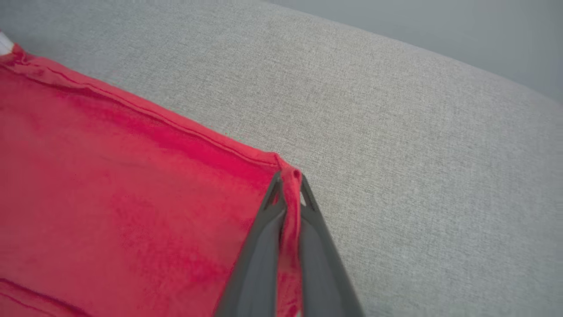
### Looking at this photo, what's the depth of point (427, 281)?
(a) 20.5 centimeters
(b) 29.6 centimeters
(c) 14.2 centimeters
(c) 14.2 centimeters

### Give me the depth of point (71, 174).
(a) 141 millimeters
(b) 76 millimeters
(a) 141 millimeters

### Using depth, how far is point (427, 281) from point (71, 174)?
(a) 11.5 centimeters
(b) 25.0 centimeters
(b) 25.0 centimeters

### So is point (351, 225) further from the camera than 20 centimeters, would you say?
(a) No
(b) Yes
(a) No

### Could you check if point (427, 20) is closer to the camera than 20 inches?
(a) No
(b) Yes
(b) Yes

